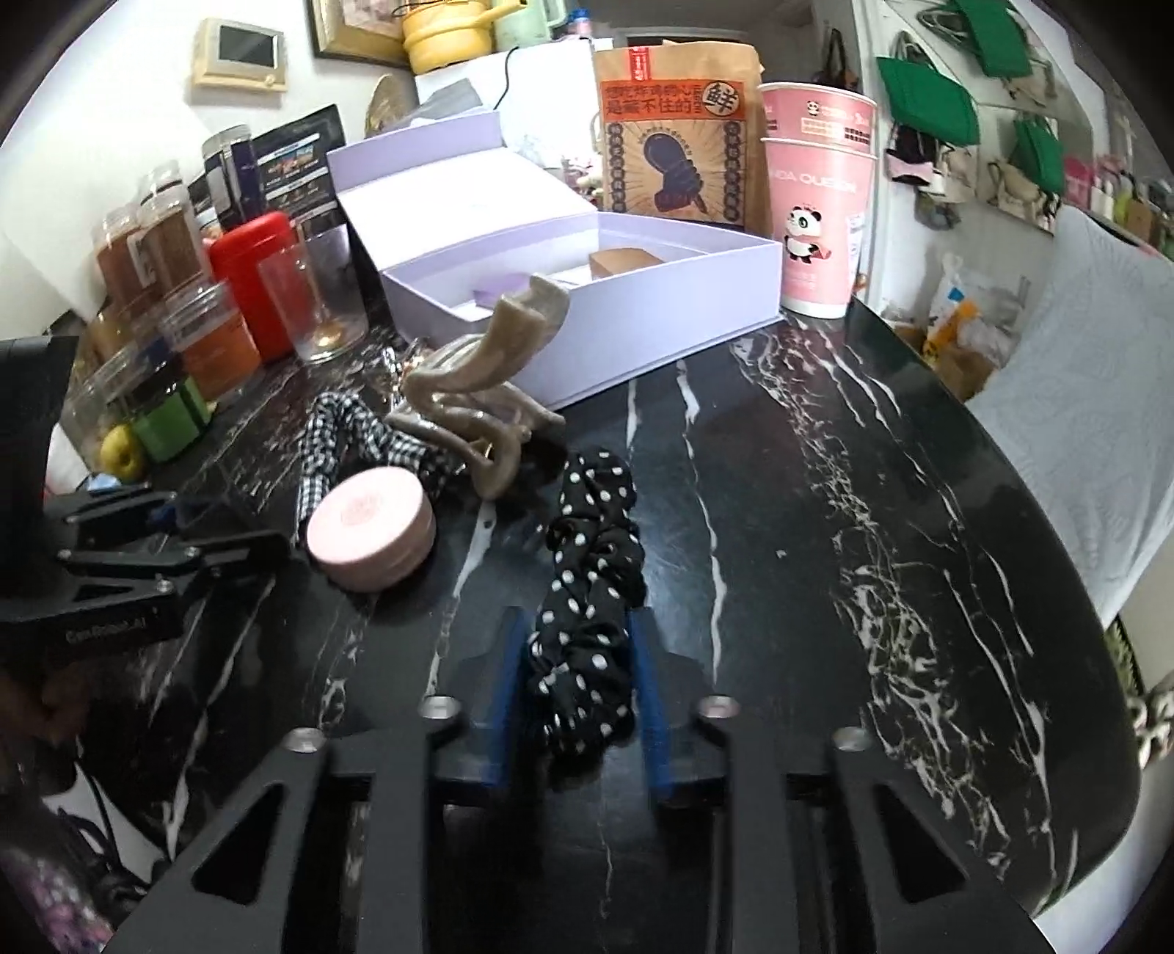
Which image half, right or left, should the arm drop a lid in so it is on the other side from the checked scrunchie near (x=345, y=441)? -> Right.
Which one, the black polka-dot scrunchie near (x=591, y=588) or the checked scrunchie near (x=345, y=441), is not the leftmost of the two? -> The black polka-dot scrunchie.
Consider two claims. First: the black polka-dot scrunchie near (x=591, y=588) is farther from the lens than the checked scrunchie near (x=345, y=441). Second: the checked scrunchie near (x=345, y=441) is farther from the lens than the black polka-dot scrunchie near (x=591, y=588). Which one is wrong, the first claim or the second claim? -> The first claim.
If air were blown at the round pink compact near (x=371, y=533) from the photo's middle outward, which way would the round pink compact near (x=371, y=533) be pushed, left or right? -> Left.
